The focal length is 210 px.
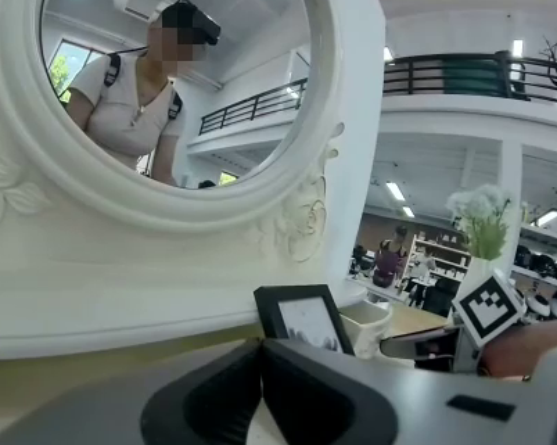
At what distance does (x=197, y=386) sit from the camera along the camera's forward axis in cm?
5.8

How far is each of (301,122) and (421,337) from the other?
0.401 metres

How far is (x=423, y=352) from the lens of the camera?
22.3 centimetres

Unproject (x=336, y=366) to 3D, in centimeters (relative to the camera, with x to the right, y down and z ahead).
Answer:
(2.4, 5.8, 7.3)

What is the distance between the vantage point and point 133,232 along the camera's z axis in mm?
185

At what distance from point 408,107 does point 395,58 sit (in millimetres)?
1187

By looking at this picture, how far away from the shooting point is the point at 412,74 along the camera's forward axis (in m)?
2.477

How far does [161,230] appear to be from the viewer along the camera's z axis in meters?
0.205

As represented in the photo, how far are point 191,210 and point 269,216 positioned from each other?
13.9 centimetres

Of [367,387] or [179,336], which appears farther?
[179,336]

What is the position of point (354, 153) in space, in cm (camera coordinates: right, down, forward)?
(22.3, -20.4, 59.3)

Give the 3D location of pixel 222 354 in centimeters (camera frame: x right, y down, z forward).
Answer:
(-2.5, 6.1, 8.4)

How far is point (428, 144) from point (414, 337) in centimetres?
310.4

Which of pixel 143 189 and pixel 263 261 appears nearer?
pixel 143 189

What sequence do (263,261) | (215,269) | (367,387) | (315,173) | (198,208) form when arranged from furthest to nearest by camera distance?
1. (315,173)
2. (263,261)
3. (215,269)
4. (198,208)
5. (367,387)

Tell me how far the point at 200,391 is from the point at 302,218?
0.335 m

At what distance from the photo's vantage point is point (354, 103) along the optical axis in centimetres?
54.0

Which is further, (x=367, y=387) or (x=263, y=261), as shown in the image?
(x=263, y=261)

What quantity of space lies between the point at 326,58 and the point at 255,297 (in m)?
0.473

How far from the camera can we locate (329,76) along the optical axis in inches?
14.89

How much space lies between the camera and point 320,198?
0.432m

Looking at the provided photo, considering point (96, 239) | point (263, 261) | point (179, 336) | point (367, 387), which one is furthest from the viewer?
point (263, 261)

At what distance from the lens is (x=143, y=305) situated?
133 millimetres
